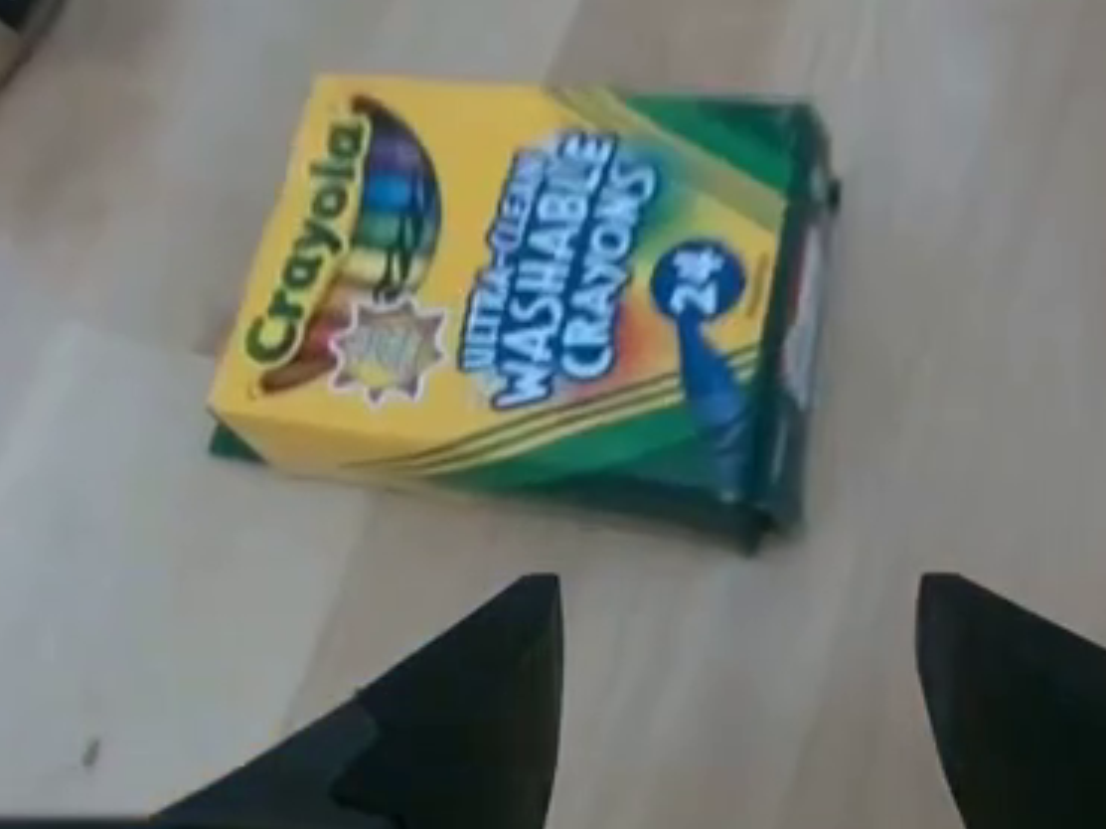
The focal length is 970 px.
**Question:** Width across the box, please. A rough figure will do.
**Answer:** About 102 millimeters.

**Question:** the depth at the box? A rough figure will do.
**Answer:** Its depth is about 164 millimeters.

